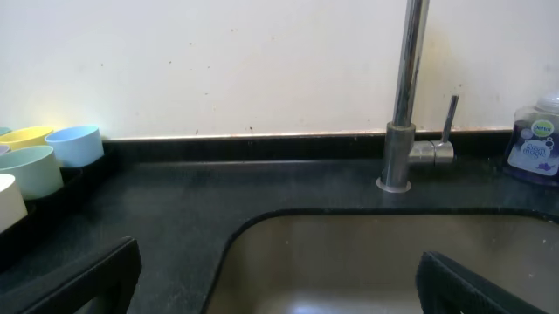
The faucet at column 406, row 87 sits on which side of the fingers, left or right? The faucet at column 406, row 87? right.
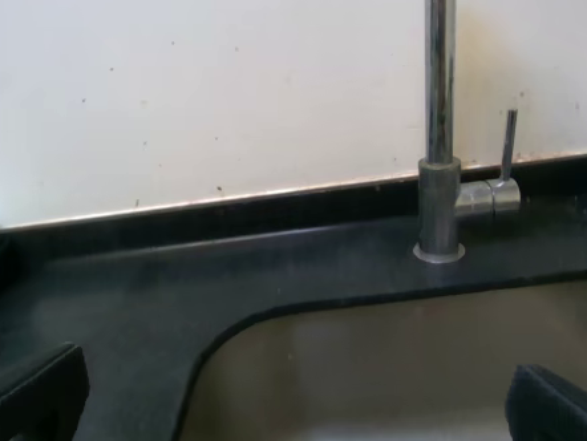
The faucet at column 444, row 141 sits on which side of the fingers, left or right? The faucet at column 444, row 141? right.
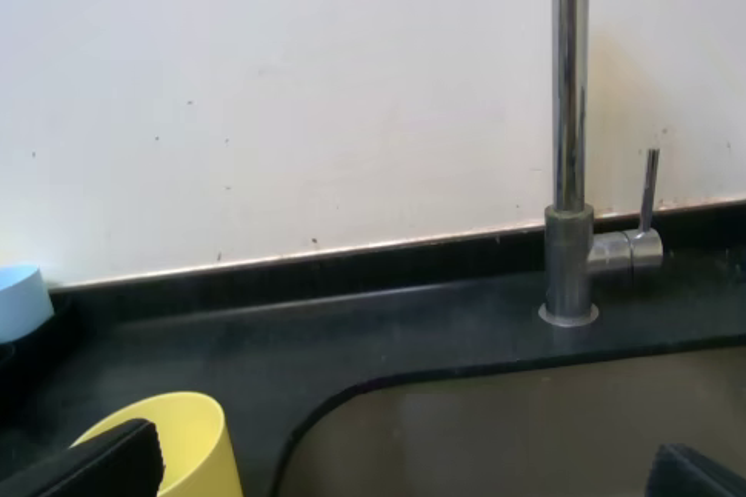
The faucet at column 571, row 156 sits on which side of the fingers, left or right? The faucet at column 571, row 156? right.
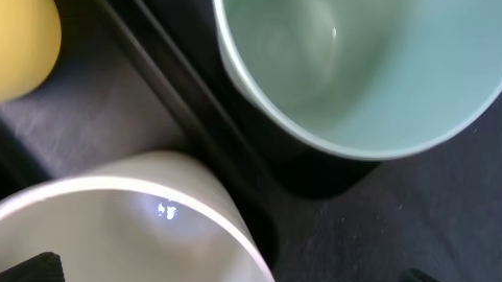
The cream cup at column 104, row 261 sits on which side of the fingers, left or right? The cream cup at column 104, row 261? left.
